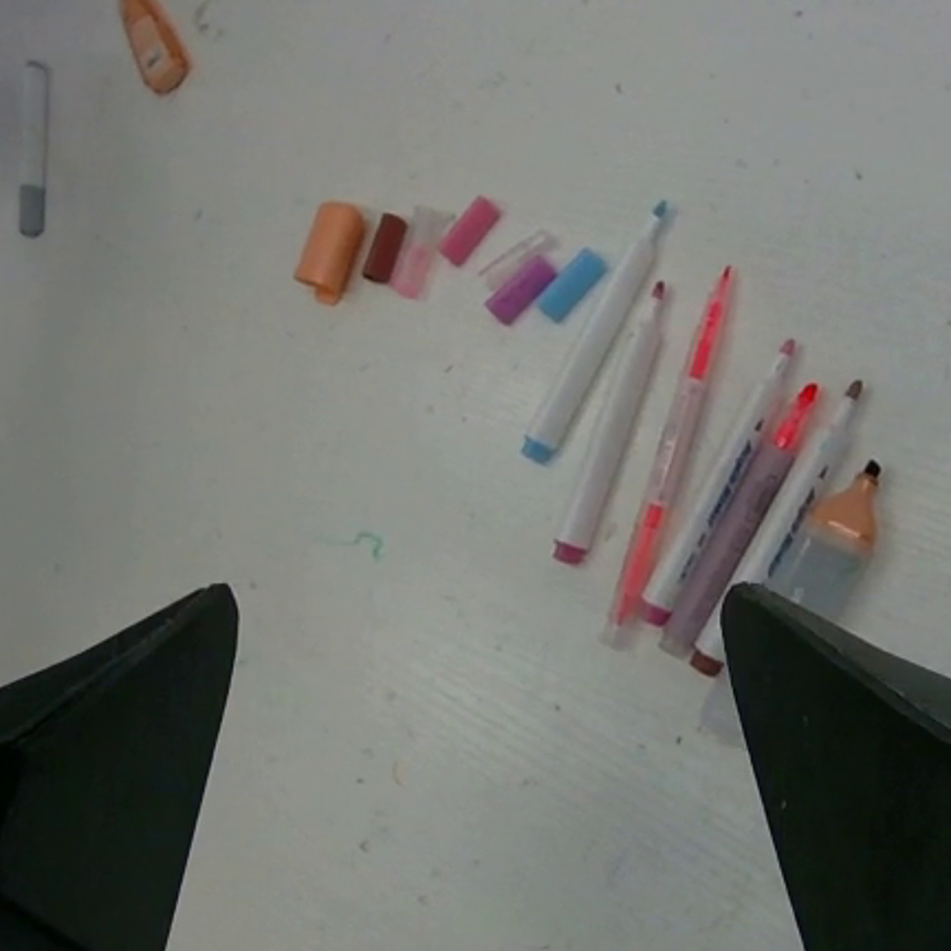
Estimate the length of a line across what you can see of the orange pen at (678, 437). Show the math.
True size ≈ 14.6 cm
Endpoints: (616, 646), (729, 266)
Size in pixels = sqrt((729 - 616)^2 + (646 - 266)^2) = 396 px
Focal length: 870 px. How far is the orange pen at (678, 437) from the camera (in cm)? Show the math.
Distance = focal length * true size / size in pixels = 870 * 14.6 / 396 = 32.1 cm
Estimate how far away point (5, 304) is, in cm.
52.2
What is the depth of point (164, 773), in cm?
11.3
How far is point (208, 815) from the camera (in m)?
0.38
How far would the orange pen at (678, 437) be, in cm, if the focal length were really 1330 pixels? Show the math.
Distance = focal length * true size / size in pixels = 1330 * 14.6 / 396 = 49.0 cm
